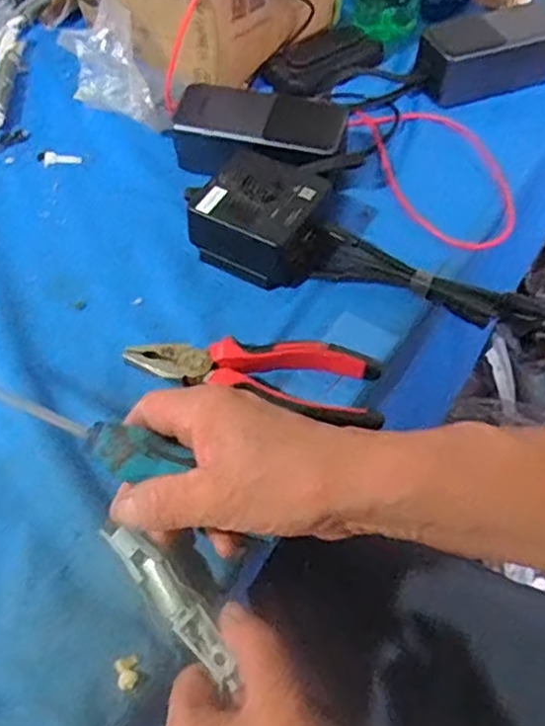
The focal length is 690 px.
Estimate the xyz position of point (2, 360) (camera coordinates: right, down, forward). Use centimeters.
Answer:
(-17.2, -0.2, 42.8)

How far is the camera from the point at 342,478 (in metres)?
0.302

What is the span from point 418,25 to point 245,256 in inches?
13.27

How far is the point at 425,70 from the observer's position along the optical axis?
0.564 m

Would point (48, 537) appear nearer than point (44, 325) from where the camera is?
Yes

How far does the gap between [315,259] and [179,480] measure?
19.7 centimetres

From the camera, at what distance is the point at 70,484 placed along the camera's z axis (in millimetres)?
384

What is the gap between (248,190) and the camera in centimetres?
46.2

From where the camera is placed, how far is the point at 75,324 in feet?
1.496

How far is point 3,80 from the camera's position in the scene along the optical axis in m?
0.591

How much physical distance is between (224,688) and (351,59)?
0.521 meters

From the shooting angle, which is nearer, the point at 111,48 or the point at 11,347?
the point at 11,347

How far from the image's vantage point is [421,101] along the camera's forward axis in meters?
0.574

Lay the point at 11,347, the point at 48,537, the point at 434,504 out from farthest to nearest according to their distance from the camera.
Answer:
the point at 11,347 > the point at 48,537 > the point at 434,504

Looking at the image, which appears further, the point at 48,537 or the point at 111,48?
the point at 111,48

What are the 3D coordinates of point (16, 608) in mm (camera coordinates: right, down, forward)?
(-133, 127, 355)

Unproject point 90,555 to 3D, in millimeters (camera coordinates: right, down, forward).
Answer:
(-98, 103, 368)

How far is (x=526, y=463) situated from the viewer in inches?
11.96

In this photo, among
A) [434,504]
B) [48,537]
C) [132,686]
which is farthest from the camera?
[48,537]

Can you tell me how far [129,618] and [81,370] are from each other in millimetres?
152

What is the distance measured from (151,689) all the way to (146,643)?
0.021 meters

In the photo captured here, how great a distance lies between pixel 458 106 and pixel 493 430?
1.211ft

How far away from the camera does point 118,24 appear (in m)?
0.586
